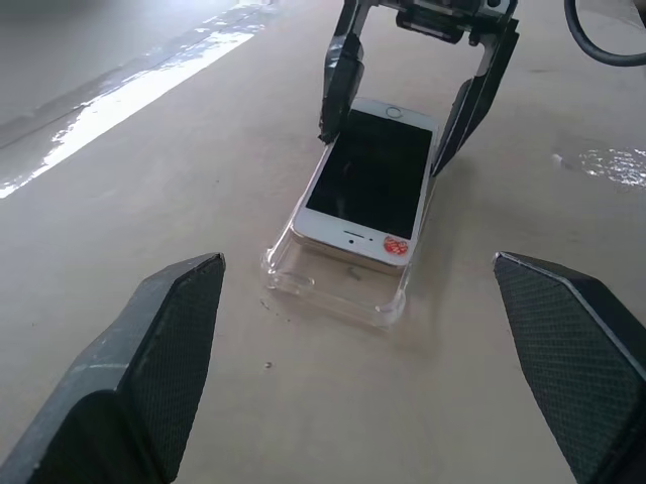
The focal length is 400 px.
Question: Depth reading at pixel (468, 259)? Tell me briefly.
Answer: It's roughly 0.182 m from the lens.

Question: Find out if pixel (58, 287) is farther than 0.08 m from the camera
True or false?
Answer: true

Question: Estimate the real-world distance between pixel (336, 406) and pixel (58, 287). Tell me briefly.
Answer: The distance is about 0.122 m.

Question: Depth of pixel (486, 166) from the viewer? Tell me briefly.
Answer: Pixel (486, 166) sits about 0.235 m away.

